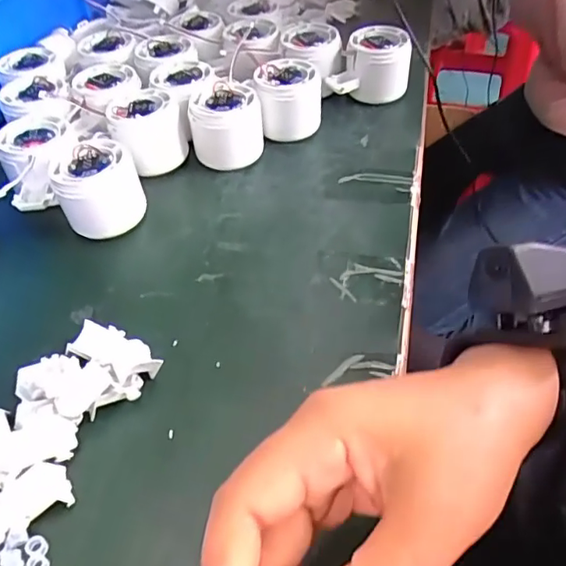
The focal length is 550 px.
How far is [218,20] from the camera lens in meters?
0.542

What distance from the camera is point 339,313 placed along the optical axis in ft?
1.158

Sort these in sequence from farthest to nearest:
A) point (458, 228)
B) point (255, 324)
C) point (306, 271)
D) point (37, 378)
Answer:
point (458, 228)
point (306, 271)
point (255, 324)
point (37, 378)

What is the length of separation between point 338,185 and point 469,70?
1974 millimetres

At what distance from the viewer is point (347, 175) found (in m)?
0.452

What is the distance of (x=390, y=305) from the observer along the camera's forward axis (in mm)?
351

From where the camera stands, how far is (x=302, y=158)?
1.569ft

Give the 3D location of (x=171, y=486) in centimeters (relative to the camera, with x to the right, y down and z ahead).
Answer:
(-5.6, 10.3, 28.1)

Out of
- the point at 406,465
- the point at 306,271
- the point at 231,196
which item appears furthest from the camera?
the point at 231,196

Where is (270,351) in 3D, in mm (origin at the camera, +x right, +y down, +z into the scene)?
(-7, 41, 334)

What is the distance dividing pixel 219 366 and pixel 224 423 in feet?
0.124

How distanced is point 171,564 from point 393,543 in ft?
0.439

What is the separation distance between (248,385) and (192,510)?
0.075 m

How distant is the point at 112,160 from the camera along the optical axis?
0.385 meters

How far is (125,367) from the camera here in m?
0.315

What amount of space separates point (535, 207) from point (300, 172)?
0.425 metres

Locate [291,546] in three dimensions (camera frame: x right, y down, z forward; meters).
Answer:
(0.003, 0.088, 0.185)

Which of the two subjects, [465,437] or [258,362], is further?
[258,362]

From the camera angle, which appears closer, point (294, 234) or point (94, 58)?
point (294, 234)

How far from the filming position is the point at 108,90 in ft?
1.495

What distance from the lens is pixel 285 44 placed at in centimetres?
50.5

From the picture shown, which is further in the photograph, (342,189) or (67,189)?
(342,189)

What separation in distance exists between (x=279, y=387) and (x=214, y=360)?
0.043 metres
